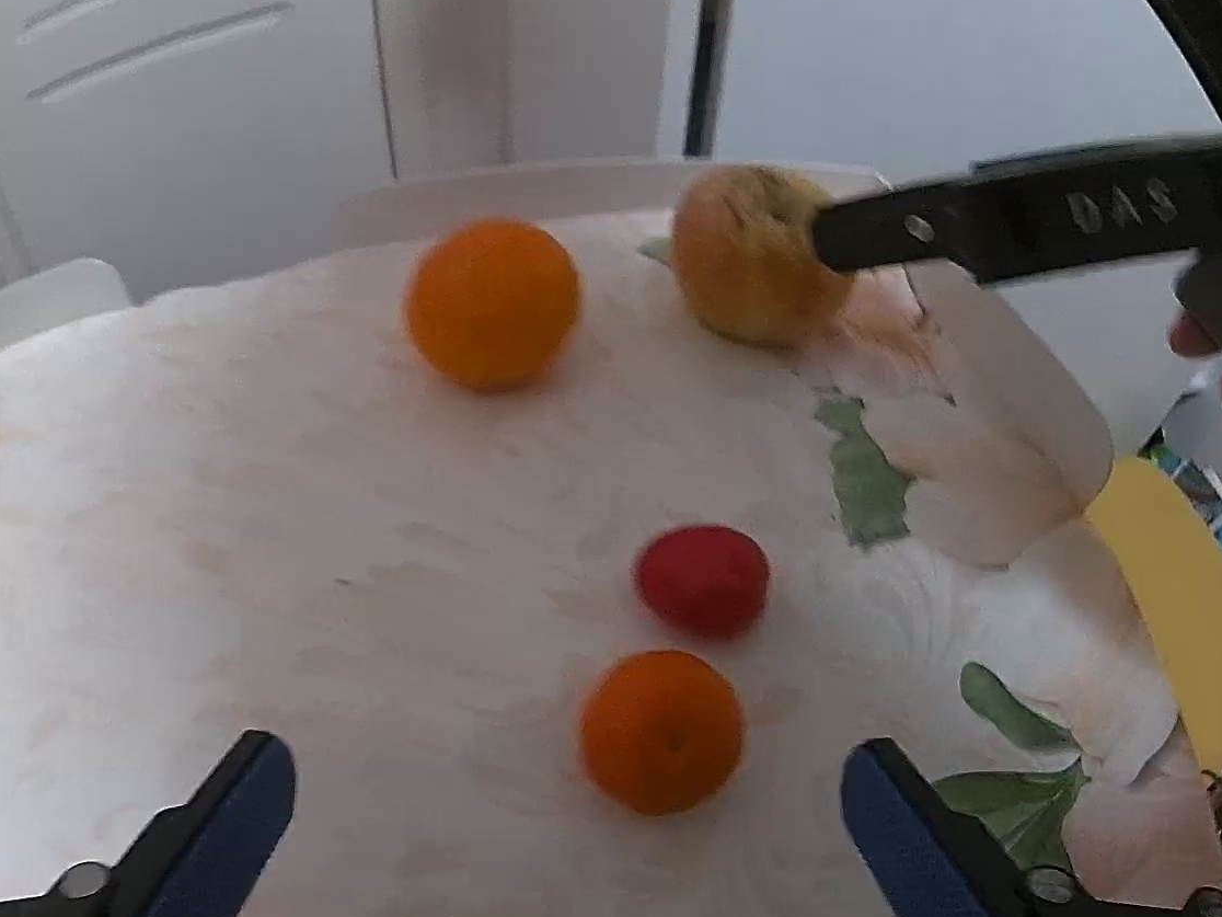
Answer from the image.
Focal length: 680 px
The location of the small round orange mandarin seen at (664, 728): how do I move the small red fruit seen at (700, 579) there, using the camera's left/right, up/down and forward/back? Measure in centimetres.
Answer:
Left: 1.3 cm / down: 2.9 cm / back: 3.0 cm.
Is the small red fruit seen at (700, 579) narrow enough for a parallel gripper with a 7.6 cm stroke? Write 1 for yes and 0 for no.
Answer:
1
